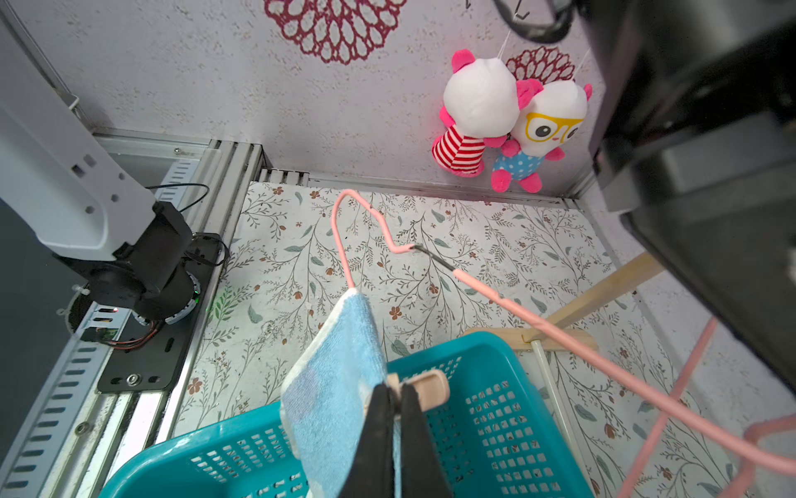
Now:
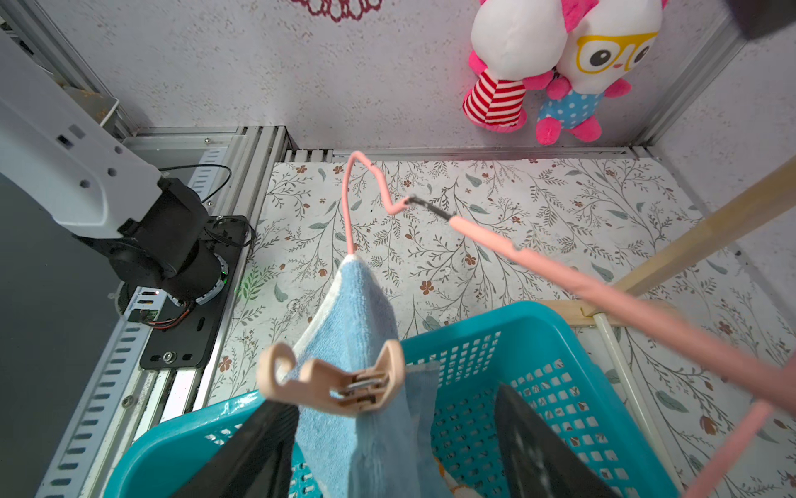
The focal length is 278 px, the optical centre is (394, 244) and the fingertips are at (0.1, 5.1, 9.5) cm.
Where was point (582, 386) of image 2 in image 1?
[522, 402]
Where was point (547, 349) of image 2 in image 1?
[497, 372]
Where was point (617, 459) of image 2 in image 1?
[546, 460]
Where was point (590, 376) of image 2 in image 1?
[528, 394]
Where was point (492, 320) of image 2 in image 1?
[454, 347]
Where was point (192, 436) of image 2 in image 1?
[180, 459]
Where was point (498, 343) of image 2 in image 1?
[458, 367]
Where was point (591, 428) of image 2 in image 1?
[528, 436]
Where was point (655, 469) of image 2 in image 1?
[573, 468]
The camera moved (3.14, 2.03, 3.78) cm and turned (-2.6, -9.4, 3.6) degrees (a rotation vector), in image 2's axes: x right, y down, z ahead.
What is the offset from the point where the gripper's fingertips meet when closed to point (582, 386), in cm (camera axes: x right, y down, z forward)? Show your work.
Same point in image 1: (522, 402)
Lens distortion: small
Corrected for the turn = (522, 402) rotated by (2.6, 9.4, -3.6) degrees = (589, 390)
Shift in x = 589 - 582 = 7 px, too small to triangulate
Depth ≈ 22.3 cm
Right of the camera ≈ 15.1 cm
Down from the camera ≈ 10.6 cm
Offset = (right, down, depth) - fingertips = (15.1, 10.6, 22.3) - (0.1, 5.1, 9.5) = (15.0, 5.5, 12.8) cm
Between the fingers? no
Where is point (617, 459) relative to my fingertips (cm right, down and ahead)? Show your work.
Same point in image 1: (546, 460)
Lens distortion: small
Corrected for the turn = (546, 460) rotated by (2.6, 9.4, -3.6) degrees = (619, 452)
Shift in y = 452 - 459 = -7 px, too small to triangulate
Depth ≈ 20.4 cm
Right of the camera ≈ 16.4 cm
Down from the camera ≈ 14.7 cm
Offset = (right, down, depth) - fingertips = (16.4, 14.7, 20.4) - (0.1, 5.1, 9.5) = (16.3, 9.6, 10.9) cm
Between the fingers? no
